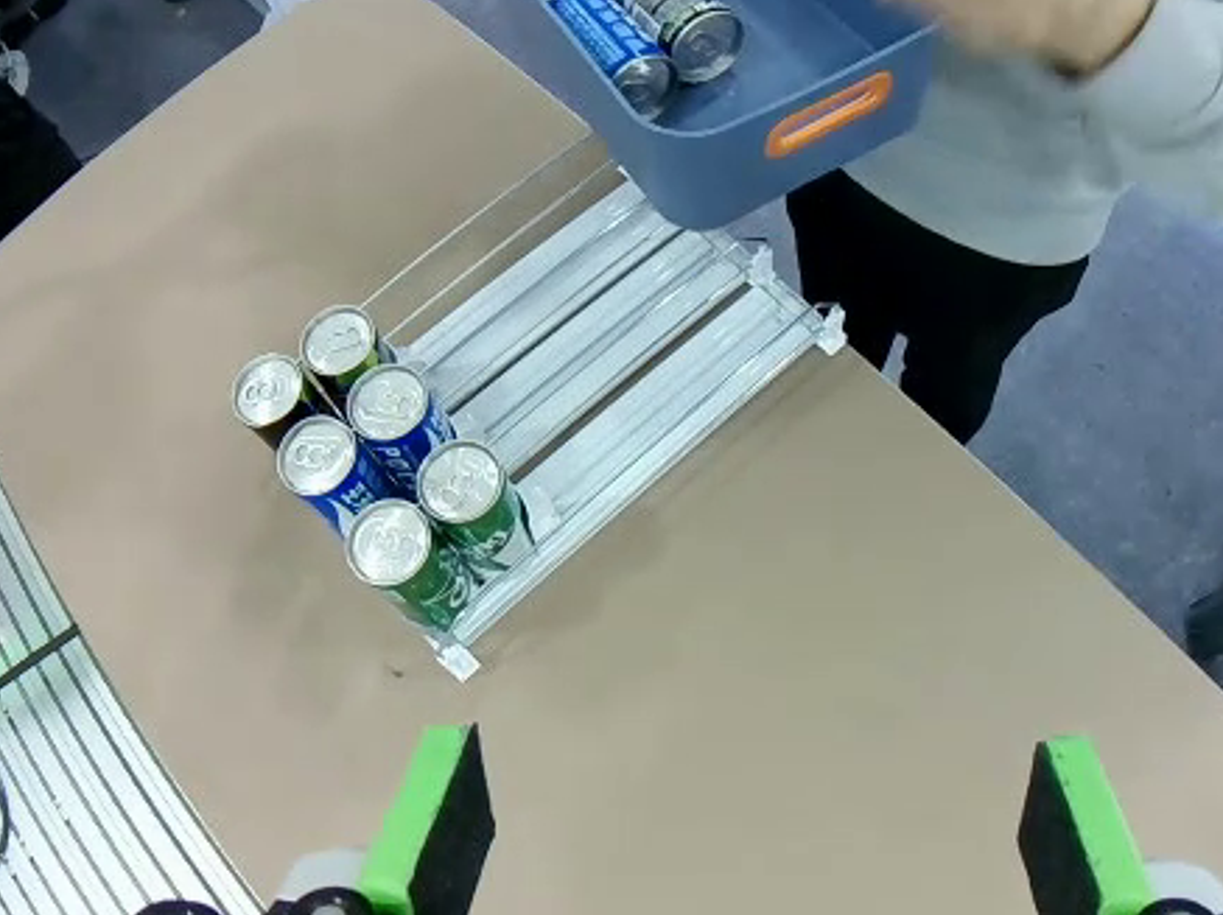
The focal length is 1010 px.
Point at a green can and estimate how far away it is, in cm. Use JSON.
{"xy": [471, 499], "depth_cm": 56.7}
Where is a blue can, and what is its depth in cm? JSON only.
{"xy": [401, 423], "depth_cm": 58.0}
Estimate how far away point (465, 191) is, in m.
0.81
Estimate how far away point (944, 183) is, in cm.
76.4
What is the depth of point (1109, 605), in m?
0.70
